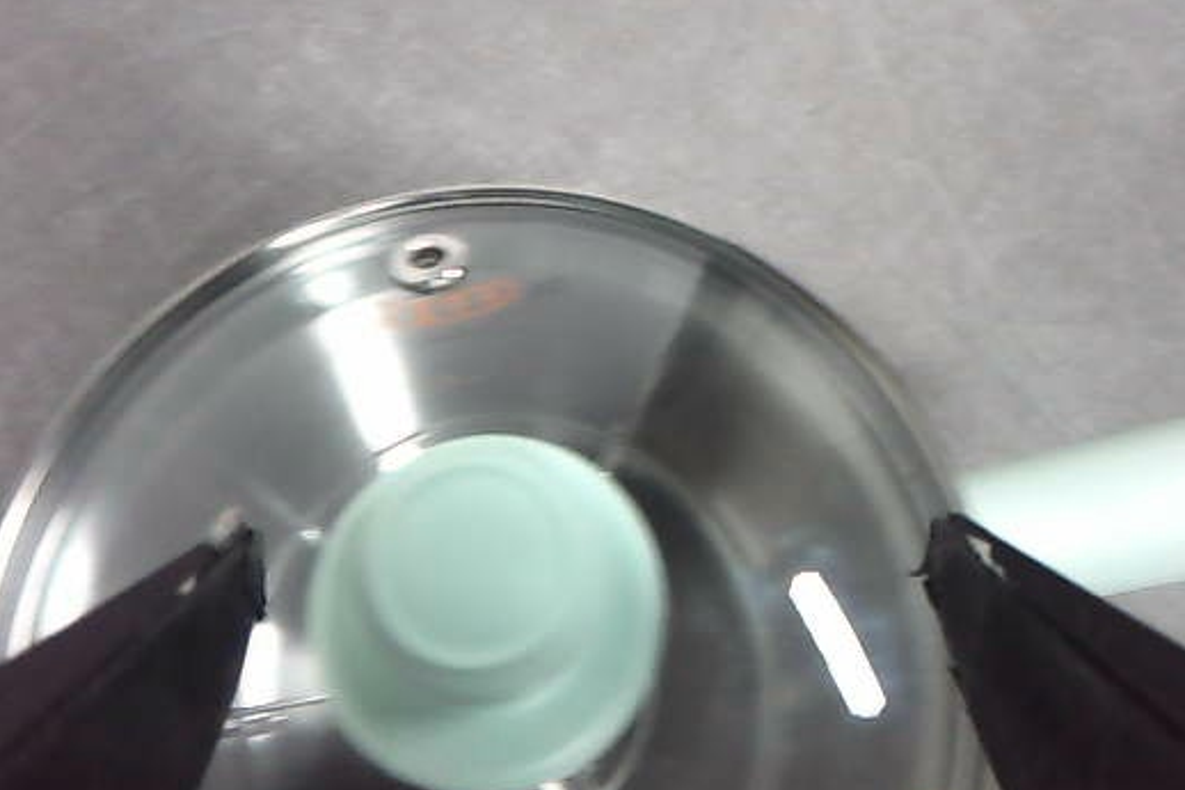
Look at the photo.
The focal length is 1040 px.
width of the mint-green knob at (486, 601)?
roughly 5 cm
